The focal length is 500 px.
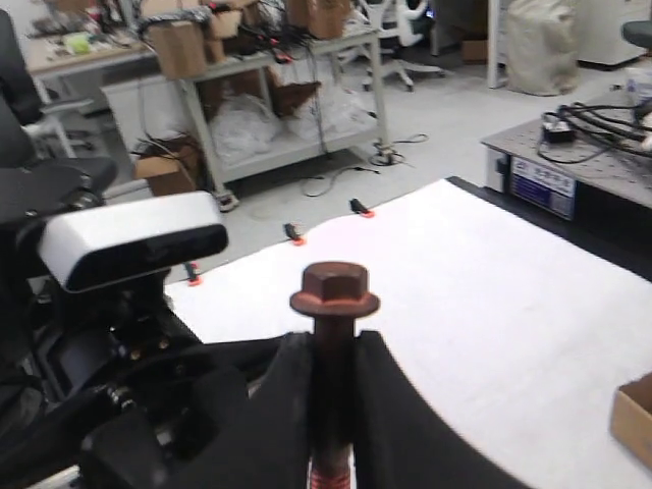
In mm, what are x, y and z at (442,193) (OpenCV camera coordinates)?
(187, -49, 836)

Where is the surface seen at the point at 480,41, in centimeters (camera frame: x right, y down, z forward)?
(113.2, -137.5, 381.8)

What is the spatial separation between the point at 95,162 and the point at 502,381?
1.78 meters

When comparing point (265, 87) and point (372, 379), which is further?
point (265, 87)

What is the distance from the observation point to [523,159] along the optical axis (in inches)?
31.48

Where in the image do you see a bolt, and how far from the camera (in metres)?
(334,295), 0.101 metres

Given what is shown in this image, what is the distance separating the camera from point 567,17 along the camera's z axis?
2.94m

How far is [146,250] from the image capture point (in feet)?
0.60

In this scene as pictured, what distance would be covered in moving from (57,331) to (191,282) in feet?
1.61

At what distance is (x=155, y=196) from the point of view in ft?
7.30

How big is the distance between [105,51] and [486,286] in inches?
92.01

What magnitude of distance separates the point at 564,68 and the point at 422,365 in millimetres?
3109

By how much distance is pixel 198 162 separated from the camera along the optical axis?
7.683 ft

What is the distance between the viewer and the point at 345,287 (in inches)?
4.00

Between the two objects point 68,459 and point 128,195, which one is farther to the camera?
point 128,195

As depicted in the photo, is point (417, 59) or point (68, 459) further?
point (417, 59)

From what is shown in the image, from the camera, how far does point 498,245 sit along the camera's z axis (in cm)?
69.1

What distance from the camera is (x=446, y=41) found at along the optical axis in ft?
13.16
